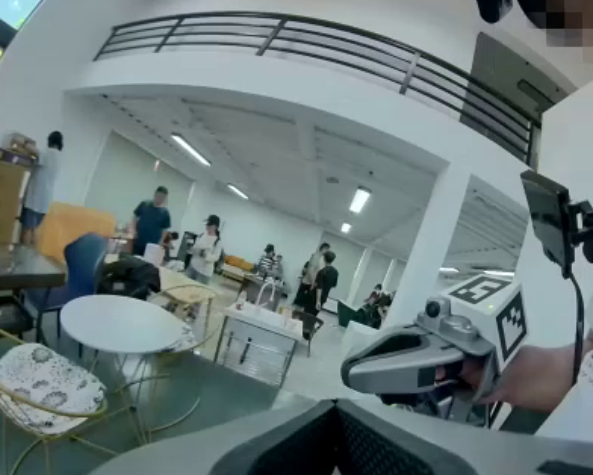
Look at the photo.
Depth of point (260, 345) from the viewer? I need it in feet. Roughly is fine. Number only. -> 6
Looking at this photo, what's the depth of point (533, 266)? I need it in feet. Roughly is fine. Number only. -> 4
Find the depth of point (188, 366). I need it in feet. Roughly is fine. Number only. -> 5
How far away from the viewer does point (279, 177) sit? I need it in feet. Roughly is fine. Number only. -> 15
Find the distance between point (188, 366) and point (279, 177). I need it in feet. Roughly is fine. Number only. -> 13
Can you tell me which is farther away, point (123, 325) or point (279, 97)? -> point (279, 97)
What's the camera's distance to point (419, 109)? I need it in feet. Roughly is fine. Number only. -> 6
